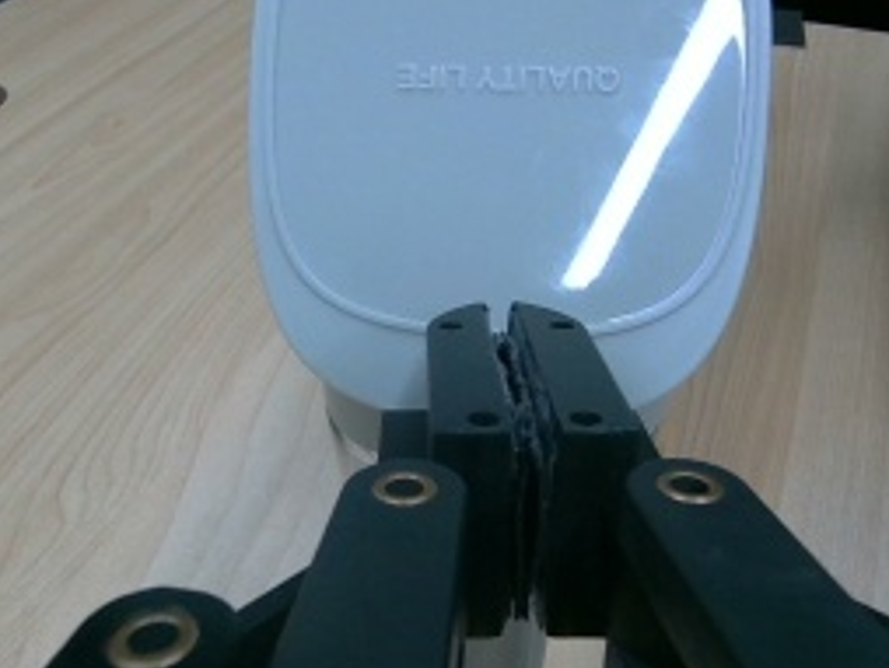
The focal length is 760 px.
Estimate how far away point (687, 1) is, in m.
0.134
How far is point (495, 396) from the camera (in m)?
0.091
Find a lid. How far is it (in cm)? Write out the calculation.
Location: (509, 134)
Edge pixels: (253, 202), (757, 202)
Size in pixels = 757 - 253 = 504 px
True size ≈ 8.5 cm
Distance = focal length × true size / size in pixels = 760 × 8.5 / 504 = 12.8 cm
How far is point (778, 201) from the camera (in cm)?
32.7
